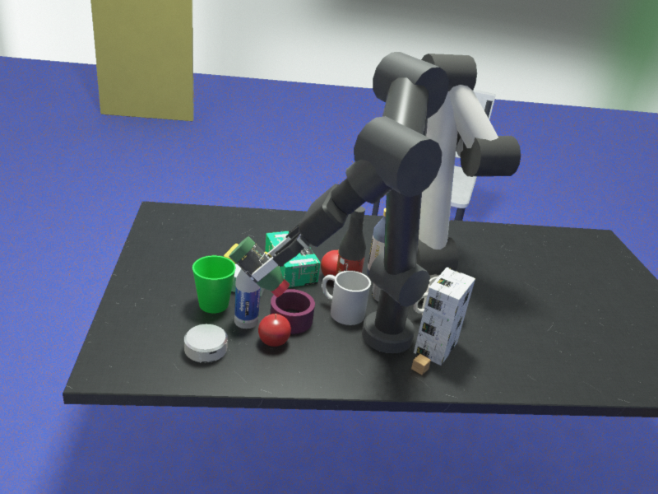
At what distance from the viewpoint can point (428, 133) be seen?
4.424 feet

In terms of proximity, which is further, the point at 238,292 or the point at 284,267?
the point at 284,267

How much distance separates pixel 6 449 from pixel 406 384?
4.563ft

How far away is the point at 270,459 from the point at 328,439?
0.708ft

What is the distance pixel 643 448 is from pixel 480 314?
47.71 inches

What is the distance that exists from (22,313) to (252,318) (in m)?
1.575

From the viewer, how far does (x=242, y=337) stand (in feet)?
4.142

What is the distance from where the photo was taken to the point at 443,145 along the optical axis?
1333 mm

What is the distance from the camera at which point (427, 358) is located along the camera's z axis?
4.037 ft

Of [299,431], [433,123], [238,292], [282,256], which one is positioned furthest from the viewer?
[299,431]

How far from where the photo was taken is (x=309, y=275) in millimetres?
1439

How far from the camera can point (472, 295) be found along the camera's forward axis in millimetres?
1489

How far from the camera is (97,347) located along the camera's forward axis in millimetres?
1191

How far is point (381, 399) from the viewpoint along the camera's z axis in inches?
45.42

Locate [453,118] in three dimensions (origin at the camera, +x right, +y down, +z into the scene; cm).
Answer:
(27.3, -28.0, 132.2)

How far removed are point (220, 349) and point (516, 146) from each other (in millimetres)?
764

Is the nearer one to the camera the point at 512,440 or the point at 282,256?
the point at 282,256

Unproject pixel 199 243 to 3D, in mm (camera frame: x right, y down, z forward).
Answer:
(-335, -10, 1559)

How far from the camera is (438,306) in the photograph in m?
1.198

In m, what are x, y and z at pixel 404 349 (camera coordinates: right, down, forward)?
(0.159, 0.216, 1.273)

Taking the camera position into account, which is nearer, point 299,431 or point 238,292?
point 238,292

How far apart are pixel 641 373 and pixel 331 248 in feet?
2.566

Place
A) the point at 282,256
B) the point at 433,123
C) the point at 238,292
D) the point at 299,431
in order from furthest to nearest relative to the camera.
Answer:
the point at 299,431 → the point at 433,123 → the point at 238,292 → the point at 282,256
